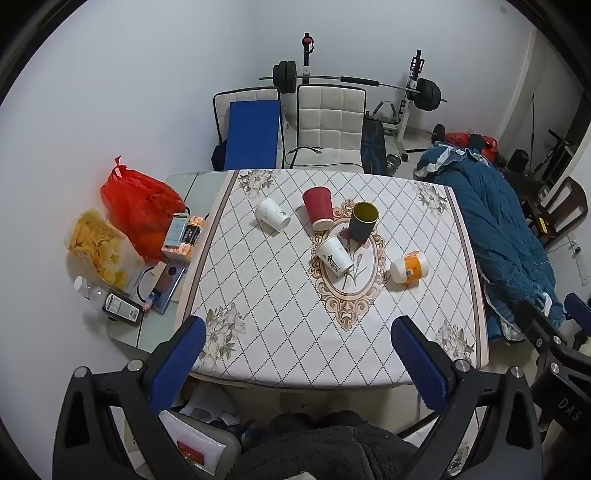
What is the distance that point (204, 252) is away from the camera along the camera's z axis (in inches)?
25.48

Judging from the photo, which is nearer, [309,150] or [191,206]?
[191,206]

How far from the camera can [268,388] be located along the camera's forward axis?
51.8cm

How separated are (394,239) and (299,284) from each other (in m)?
0.32

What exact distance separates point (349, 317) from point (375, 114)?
7.657ft

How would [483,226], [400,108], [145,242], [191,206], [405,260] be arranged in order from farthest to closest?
[400,108] → [483,226] → [191,206] → [145,242] → [405,260]

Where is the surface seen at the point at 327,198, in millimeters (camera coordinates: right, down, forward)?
(87, -153, 645)

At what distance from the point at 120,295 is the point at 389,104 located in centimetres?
264.1

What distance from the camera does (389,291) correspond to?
572 mm

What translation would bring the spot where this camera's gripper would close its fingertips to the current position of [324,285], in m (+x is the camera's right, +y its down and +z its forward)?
(0.072, 0.056, 0.458)

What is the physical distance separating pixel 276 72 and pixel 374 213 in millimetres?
1729

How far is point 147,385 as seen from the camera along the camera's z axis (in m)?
0.06

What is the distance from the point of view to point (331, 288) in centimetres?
58.4

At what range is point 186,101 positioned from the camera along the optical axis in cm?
82.9

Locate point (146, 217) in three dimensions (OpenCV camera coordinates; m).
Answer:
(-0.453, -0.100, 0.569)

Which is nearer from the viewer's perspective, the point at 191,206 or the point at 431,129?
the point at 191,206

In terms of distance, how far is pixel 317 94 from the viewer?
1.08 metres

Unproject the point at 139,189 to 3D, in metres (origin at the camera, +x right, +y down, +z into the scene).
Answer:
(-0.465, -0.181, 0.530)

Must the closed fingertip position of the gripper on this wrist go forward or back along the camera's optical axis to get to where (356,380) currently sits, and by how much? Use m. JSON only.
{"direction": "forward", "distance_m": 0.332}

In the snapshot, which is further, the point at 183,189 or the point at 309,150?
the point at 309,150

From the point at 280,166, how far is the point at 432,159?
1.27 m

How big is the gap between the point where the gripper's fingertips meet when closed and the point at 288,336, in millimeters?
431

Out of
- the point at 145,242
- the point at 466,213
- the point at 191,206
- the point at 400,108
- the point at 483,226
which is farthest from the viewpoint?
the point at 400,108

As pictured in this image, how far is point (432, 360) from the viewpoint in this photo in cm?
7.4

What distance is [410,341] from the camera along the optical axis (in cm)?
9.2

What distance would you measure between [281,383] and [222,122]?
1.41 m

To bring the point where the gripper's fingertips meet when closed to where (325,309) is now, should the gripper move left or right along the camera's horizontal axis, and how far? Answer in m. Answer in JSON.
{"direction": "right", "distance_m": 0.073}
